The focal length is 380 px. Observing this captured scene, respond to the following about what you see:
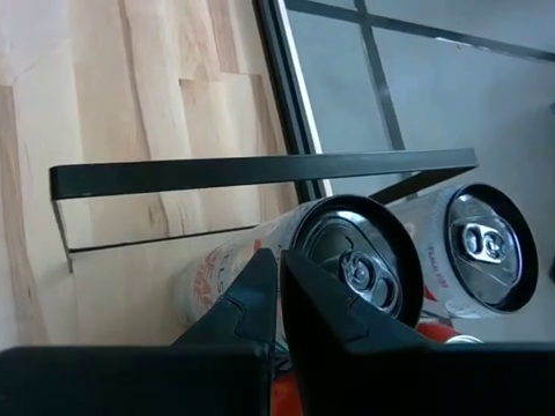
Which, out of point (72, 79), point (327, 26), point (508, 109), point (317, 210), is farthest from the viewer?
point (508, 109)

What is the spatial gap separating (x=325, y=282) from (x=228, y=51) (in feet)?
1.113

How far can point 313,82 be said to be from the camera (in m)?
1.524

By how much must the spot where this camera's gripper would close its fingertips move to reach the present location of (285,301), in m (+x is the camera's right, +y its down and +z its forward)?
(-0.001, 0.006, -0.014)

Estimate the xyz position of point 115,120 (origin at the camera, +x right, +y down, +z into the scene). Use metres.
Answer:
(-0.134, -0.072, 0.300)

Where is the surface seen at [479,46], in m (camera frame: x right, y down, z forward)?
(1.126, -0.903, 2.168)

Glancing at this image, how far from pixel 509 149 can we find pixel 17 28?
224.7 centimetres

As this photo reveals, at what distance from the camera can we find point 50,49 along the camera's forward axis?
0.290 meters

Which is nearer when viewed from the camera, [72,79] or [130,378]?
[130,378]

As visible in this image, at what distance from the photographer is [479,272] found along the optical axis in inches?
6.13

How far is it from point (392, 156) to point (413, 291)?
0.068 m

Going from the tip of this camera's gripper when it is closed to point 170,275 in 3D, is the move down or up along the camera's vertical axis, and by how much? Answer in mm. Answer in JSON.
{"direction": "down", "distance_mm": 27}

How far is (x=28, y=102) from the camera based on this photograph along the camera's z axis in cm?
27.2

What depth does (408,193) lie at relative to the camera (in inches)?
9.51

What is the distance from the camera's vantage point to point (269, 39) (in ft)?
1.264

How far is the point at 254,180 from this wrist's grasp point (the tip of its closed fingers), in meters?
0.043

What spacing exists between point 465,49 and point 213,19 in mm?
2151

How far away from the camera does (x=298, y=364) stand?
3.37 inches

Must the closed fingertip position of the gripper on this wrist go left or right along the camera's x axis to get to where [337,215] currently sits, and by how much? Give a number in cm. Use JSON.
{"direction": "right", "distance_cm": 1.8}

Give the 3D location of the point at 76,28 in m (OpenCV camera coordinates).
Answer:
(-0.170, -0.153, 0.305)

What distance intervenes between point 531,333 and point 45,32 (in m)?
2.106

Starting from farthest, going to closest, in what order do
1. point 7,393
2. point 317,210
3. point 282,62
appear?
point 282,62, point 317,210, point 7,393

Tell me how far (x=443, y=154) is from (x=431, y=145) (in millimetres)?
1704

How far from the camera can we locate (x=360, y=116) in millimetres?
1600

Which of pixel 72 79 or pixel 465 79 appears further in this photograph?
pixel 465 79

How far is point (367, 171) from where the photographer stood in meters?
0.168
